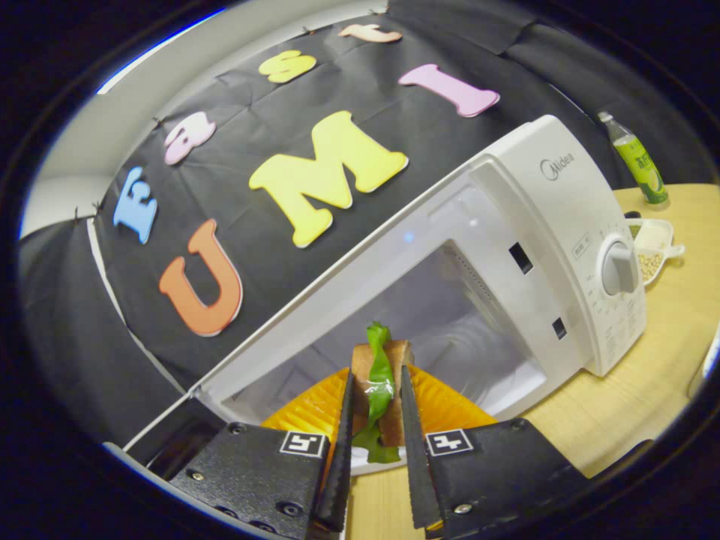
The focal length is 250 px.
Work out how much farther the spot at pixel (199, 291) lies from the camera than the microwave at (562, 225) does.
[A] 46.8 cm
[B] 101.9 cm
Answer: [A]
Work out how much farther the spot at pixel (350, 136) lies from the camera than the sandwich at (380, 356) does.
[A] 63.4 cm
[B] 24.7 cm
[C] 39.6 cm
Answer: [C]
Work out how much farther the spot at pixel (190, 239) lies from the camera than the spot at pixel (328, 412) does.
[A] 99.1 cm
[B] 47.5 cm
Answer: [B]
